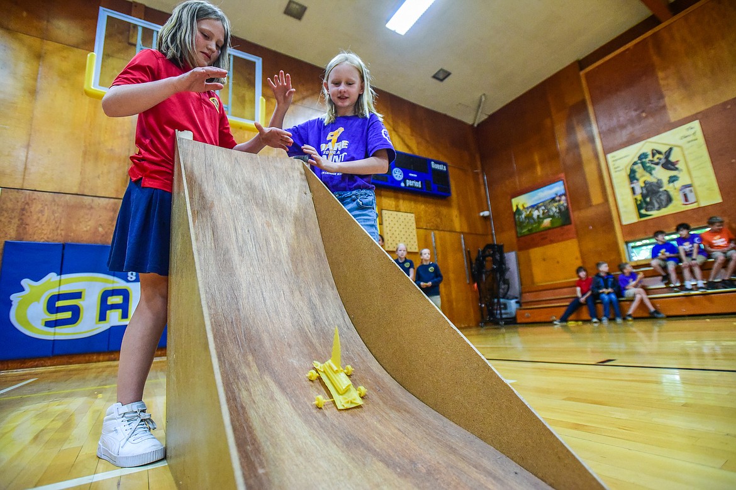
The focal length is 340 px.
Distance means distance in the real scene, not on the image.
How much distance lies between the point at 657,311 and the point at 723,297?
54cm

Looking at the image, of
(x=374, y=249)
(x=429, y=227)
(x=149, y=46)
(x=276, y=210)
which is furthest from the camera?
(x=429, y=227)

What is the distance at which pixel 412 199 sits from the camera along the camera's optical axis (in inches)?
208

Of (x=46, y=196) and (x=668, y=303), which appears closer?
(x=46, y=196)

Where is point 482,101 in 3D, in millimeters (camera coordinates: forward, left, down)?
(5891, -1983, -2497)

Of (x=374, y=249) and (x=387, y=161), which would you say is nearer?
(x=374, y=249)

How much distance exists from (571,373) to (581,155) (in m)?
4.74

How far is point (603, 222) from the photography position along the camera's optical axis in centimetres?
465

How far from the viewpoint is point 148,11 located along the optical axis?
3.70 meters

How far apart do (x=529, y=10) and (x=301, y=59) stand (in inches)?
116

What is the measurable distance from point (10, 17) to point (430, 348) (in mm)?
4848

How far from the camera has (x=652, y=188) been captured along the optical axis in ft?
13.8

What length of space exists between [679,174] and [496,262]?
8.26 feet

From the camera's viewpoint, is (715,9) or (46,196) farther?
(715,9)

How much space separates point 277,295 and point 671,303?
15.0 ft

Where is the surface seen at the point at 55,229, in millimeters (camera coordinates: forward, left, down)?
(3006, 2774, -137)

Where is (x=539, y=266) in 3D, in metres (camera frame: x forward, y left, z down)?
(5.32, -2.69, 0.34)

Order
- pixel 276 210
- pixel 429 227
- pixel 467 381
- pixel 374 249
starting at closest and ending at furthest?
pixel 467 381 → pixel 374 249 → pixel 276 210 → pixel 429 227

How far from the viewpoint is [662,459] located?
0.52m

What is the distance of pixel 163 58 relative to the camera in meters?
0.87

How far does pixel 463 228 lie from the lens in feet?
19.0

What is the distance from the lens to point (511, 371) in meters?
1.41

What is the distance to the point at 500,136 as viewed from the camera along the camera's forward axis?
609cm
